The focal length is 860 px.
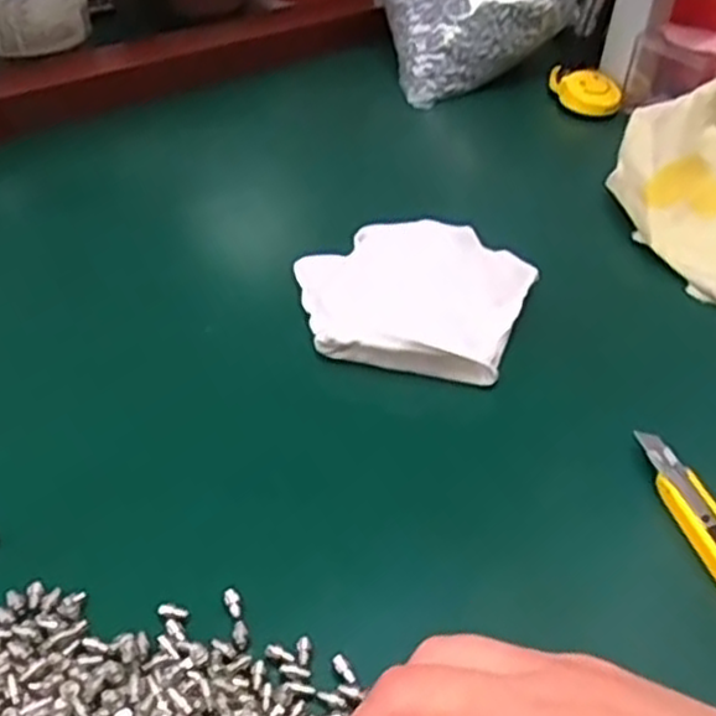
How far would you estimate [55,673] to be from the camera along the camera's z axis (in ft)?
0.880

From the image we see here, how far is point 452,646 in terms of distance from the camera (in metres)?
0.237

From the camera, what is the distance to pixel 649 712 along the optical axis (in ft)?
0.685

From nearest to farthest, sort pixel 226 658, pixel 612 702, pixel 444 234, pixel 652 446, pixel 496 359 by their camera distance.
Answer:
pixel 612 702, pixel 226 658, pixel 652 446, pixel 496 359, pixel 444 234

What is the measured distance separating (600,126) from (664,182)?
0.505 feet

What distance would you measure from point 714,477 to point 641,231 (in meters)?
0.154

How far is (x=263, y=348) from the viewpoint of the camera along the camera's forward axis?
41.0cm

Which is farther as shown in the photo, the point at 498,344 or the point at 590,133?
the point at 590,133

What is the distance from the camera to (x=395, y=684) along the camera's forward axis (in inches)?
8.88

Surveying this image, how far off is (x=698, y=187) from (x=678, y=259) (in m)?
0.049

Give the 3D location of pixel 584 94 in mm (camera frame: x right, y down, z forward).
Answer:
(161, -187, 616)

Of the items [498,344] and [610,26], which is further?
[610,26]

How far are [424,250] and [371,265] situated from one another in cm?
2.9

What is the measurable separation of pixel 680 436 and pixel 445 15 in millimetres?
336

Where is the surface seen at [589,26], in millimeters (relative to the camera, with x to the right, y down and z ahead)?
(166, -238, 624)

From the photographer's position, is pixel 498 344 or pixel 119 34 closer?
pixel 498 344

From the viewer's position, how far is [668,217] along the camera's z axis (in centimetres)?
47.8

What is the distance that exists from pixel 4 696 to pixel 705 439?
15.58 inches

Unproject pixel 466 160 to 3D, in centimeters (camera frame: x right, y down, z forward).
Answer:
(8.6, -15.6, 68.6)

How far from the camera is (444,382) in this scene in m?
0.393

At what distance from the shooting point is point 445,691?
217 mm

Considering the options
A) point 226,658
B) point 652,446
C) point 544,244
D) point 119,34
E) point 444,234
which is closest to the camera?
point 226,658

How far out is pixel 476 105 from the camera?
2.191 feet
